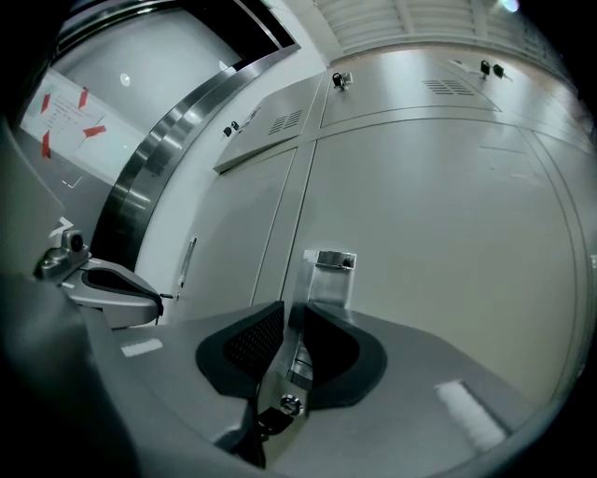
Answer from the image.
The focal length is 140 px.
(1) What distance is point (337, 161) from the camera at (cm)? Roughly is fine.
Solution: Approx. 14 centimeters.
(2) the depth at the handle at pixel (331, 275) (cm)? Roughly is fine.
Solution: Approx. 10 centimeters.
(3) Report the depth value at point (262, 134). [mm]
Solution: Approx. 262 millimeters.
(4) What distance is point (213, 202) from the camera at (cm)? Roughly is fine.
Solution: Approx. 28 centimeters.
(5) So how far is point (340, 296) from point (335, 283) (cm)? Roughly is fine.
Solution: Approx. 1 centimeter.
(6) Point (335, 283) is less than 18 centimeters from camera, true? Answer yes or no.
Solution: Yes.
